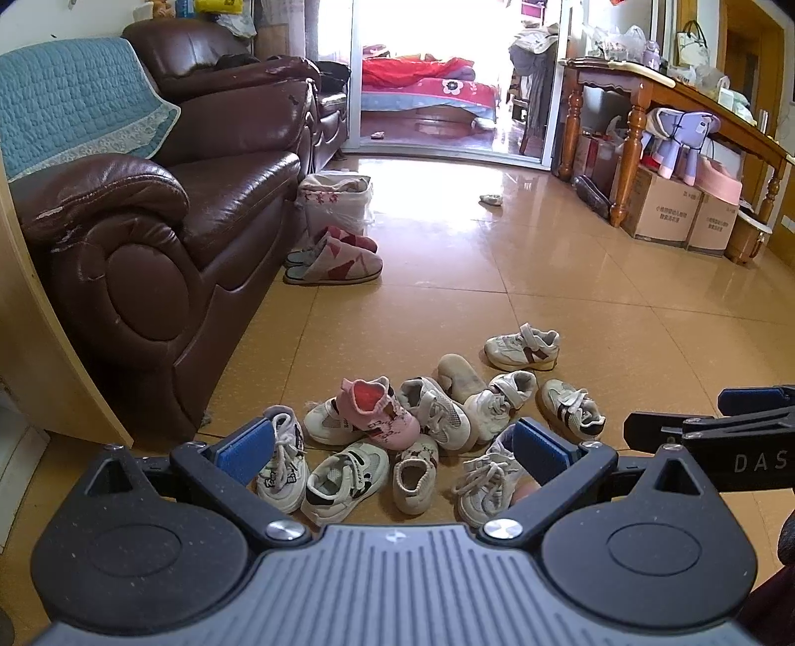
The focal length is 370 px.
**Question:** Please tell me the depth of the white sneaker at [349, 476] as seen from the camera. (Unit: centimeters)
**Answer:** 47.2

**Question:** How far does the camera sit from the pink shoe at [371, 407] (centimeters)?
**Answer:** 52.3

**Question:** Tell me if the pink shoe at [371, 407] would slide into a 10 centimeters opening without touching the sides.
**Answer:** Yes.

